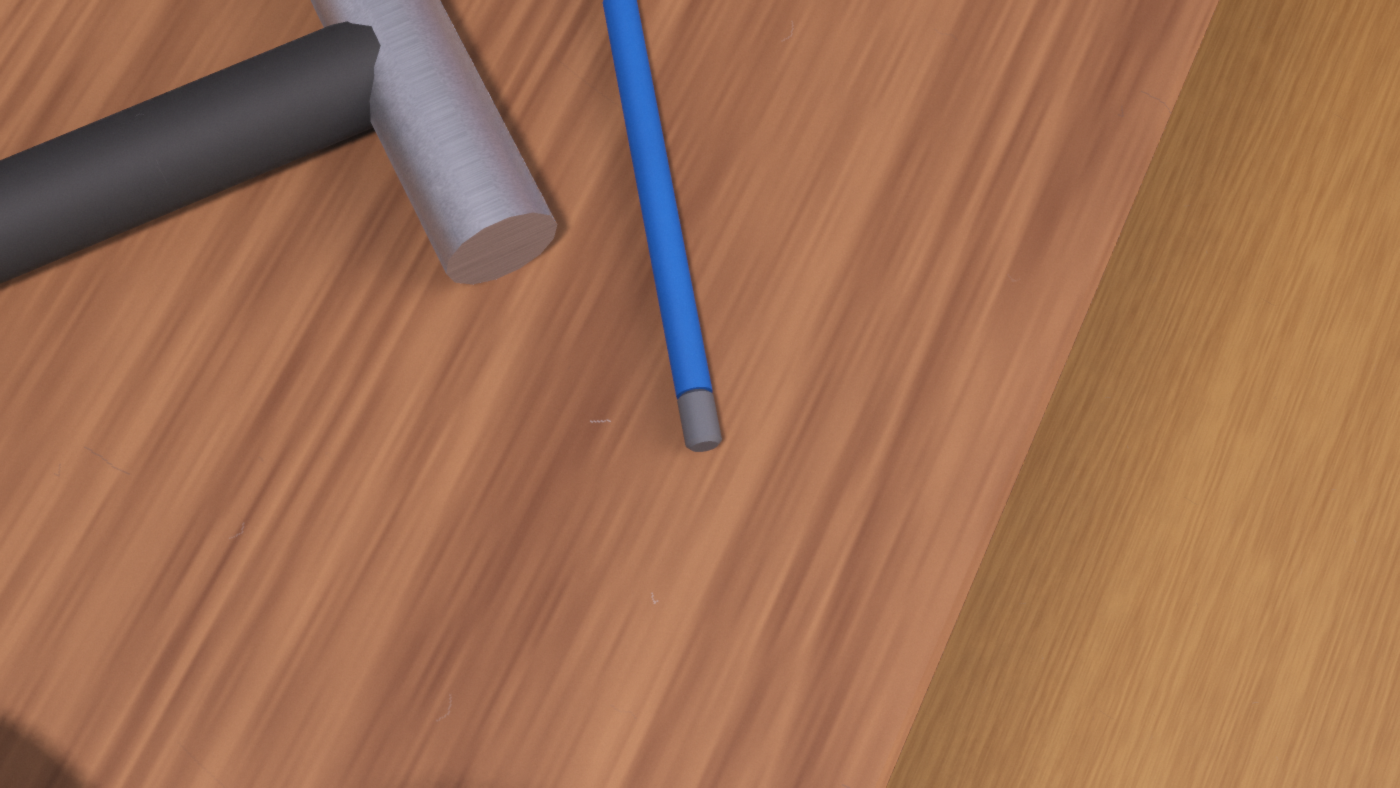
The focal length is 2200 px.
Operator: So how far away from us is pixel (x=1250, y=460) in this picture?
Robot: 145.1 cm
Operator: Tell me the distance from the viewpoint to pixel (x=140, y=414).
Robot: 48.6 cm
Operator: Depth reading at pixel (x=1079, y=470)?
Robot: 144.7 cm
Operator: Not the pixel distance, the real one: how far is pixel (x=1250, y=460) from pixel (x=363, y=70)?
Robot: 106.0 cm
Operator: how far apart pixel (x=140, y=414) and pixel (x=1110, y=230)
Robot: 22.2 cm
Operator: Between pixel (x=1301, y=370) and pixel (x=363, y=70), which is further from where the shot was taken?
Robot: Pixel (x=1301, y=370)
